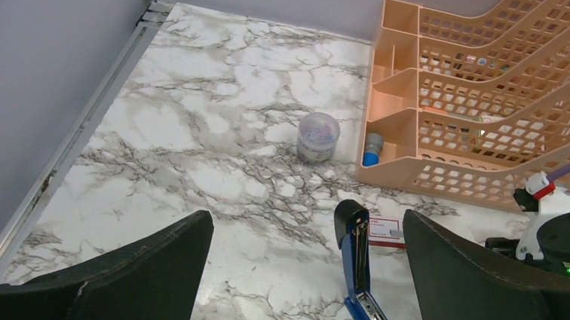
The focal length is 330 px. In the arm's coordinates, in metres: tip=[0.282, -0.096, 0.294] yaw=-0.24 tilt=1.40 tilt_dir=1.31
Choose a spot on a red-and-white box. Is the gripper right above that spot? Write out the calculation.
Red-and-white box: pixel (384, 232)
Spot straight below the gripper: (279, 309)
Gap right in the image ≈ 0.133 m
Gap up in the image ≈ 0.096 m
Image right, in the arm's axes = (cos(yaw), sin(yaw)) = (cos(-0.24), sin(-0.24)) = (0.971, -0.238)
Image up, in the arm's axes = (-sin(yaw), cos(yaw)) = (0.238, 0.971)
Move = gap right × image right + gap up × image up = 0.133 × (0.971, -0.238) + 0.096 × (0.238, 0.971) = (0.152, 0.062) m
Target = tip + move = (0.282, -0.096) + (0.152, 0.062) = (0.434, -0.034) m
Distance to move = √(0.152² + 0.062²) = 0.164 m
Lined up (within 0.02 m)? 0.164 ≥ 0.02, so no
